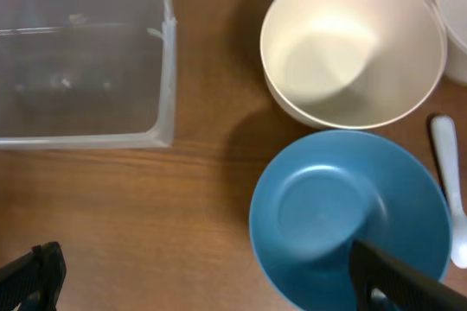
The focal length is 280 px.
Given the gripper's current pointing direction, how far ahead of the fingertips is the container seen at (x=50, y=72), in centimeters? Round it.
30 centimeters.

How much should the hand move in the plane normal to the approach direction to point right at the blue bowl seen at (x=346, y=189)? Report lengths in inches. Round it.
6 inches to the right, then 4 inches down.

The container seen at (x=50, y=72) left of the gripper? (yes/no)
Yes.

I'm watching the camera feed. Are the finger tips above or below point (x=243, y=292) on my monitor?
Above.

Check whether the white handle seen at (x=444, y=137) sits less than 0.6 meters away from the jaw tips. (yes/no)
Yes.

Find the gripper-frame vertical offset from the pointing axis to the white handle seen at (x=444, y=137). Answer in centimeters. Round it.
4 centimeters down.

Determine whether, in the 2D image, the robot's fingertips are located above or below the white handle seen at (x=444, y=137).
Below.

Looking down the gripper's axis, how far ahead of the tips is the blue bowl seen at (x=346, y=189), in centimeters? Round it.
19 centimeters.

